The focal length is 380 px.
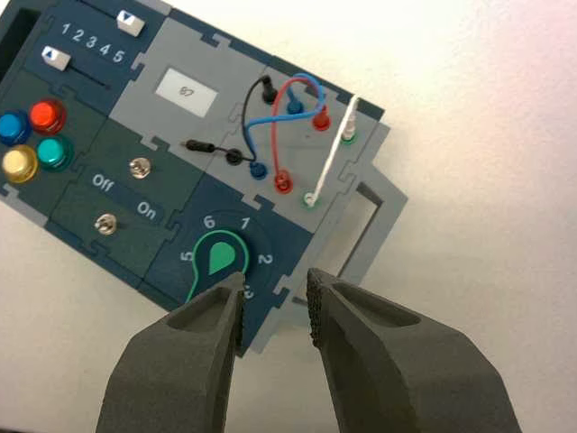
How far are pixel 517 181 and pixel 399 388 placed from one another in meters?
0.366

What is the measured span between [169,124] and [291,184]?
11.4cm

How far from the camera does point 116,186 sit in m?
0.306

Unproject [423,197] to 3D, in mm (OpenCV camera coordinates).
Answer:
(128, -19, 380)

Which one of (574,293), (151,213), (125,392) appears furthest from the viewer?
(574,293)

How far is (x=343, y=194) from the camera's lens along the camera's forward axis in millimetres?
297

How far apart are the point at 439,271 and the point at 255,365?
7.68 inches

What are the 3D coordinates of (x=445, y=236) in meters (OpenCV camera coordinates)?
(0.148, 0.019, 0.376)

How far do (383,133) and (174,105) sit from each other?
0.556 ft

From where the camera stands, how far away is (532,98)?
38.3 centimetres

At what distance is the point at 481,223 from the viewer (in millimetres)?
376

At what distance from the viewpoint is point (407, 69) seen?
0.392m

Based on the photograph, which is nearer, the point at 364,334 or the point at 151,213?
the point at 364,334

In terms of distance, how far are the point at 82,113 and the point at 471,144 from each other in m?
0.359

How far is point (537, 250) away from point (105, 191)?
1.278 feet

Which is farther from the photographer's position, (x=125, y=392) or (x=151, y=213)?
(x=151, y=213)

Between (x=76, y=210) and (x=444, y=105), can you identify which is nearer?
(x=76, y=210)

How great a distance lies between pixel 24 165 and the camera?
1.003 ft

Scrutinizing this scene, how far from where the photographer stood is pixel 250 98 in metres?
0.308

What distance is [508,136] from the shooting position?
1.251ft

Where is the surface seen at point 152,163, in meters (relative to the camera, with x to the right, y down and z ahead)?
(-0.112, -0.043, 0.307)

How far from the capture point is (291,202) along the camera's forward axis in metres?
0.298

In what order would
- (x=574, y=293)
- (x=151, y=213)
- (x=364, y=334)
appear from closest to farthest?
1. (x=364, y=334)
2. (x=151, y=213)
3. (x=574, y=293)
